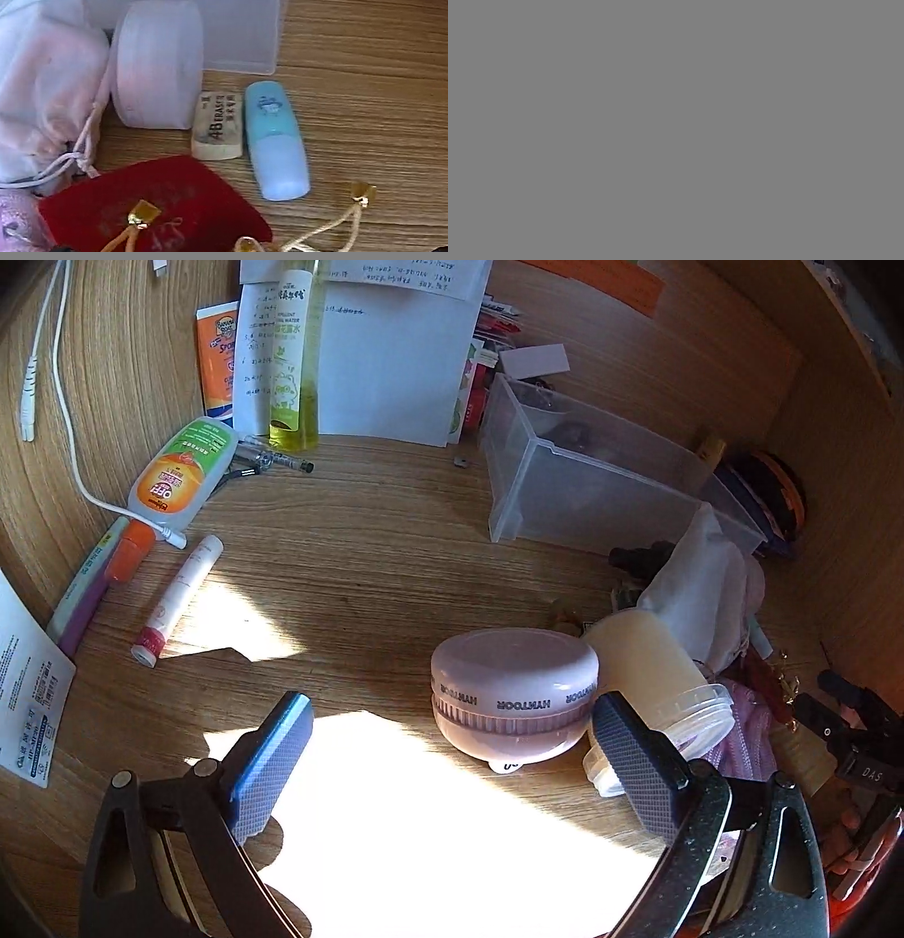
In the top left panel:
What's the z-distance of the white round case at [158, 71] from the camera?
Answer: The distance between the lens and the white round case at [158, 71] is 6.5 inches.
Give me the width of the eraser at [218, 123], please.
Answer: From the image, the width of the eraser at [218, 123] is estimated at 0.9 inches.
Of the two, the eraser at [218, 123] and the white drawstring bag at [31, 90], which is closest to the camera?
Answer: Between the eraser at [218, 123] and the white drawstring bag at [31, 90], the one more in the foreground is the white drawstring bag.
